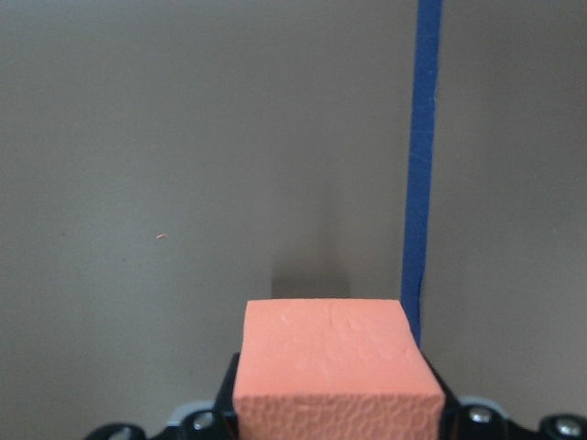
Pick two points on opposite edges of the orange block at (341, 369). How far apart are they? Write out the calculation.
Real span ~ 5.7 cm
Edges: (238, 369), (428, 369)
Span in the image = 428 - 238 = 190 px
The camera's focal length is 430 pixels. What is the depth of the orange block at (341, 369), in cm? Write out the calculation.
Distance from the camera = focal length * real span / span in the image = 430 * 5.7 / 190 = 12.9 cm
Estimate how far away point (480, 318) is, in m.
0.186
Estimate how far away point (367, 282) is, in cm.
18.5
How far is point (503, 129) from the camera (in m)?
0.176
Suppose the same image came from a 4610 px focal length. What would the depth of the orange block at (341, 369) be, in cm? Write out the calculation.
Distance from the camera = focal length * real span / span in the image = 4610 * 5.7 / 190 = 138.3 cm
